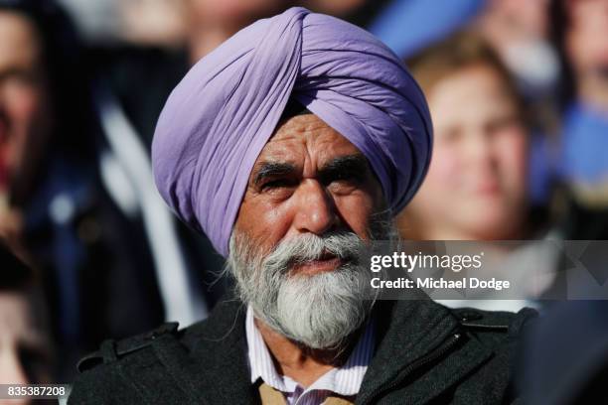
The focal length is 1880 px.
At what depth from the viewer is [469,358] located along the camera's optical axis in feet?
15.8

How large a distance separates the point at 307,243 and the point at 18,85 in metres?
4.01

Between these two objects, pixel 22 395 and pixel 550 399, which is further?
pixel 22 395

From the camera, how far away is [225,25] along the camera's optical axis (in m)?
8.43

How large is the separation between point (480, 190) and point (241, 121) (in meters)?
3.56

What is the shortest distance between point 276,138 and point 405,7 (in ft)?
11.9

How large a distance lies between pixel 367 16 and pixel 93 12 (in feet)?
4.09

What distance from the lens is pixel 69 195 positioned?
8.52m

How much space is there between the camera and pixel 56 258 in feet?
27.4

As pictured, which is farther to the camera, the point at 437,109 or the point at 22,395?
the point at 437,109

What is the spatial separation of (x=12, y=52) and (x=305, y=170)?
12.6 feet

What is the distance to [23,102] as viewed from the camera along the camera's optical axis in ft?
27.9

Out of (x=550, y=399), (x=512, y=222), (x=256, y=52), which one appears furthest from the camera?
(x=512, y=222)

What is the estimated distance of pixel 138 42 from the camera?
337 inches

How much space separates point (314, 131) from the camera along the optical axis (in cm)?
502

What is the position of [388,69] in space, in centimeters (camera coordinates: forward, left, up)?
(521, -24, 37)

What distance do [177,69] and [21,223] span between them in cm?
100

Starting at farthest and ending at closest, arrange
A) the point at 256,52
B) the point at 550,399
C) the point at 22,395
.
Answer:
1. the point at 22,395
2. the point at 256,52
3. the point at 550,399

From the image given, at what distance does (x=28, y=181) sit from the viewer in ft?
27.8

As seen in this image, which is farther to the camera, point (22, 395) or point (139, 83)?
point (139, 83)

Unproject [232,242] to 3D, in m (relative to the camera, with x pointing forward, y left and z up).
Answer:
(5.32, 0.20, -0.11)

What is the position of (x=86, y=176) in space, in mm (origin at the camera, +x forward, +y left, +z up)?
(8555, 990, 120)

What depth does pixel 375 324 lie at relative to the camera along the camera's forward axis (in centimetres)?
510
